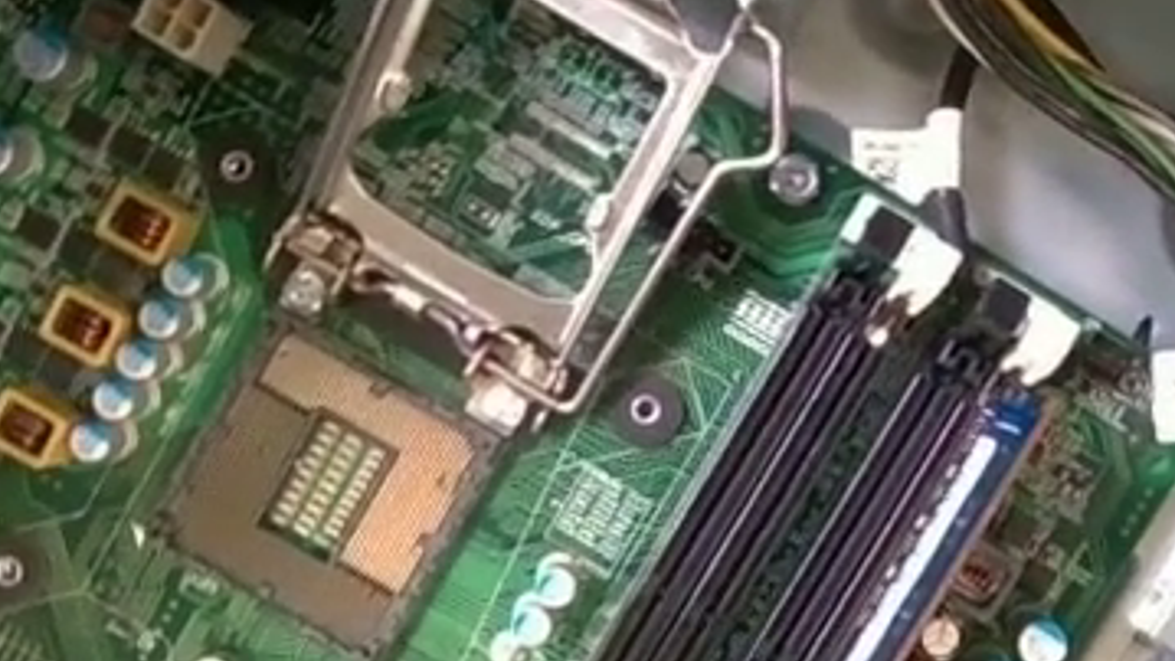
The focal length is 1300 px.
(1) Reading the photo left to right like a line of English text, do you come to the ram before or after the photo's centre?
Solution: after
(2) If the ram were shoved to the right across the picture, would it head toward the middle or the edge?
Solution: the edge
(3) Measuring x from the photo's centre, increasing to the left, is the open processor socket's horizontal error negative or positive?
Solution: positive
